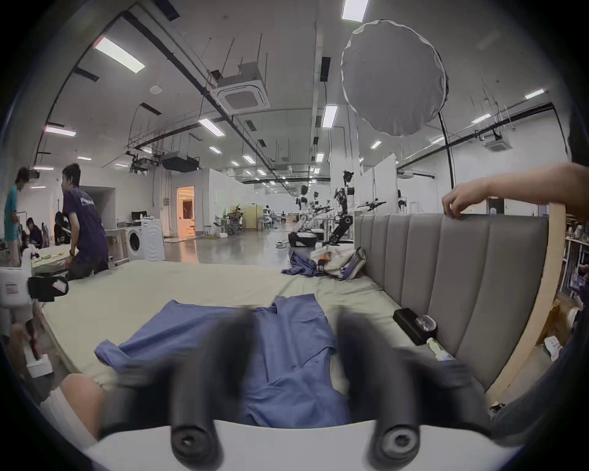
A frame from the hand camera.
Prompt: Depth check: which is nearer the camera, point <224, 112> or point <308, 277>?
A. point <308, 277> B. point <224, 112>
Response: A.

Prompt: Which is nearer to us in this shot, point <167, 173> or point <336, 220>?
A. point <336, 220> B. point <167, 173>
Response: A.

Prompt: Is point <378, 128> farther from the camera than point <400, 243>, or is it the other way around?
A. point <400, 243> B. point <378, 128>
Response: B.

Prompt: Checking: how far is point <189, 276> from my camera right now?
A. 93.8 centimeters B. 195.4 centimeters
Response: A.

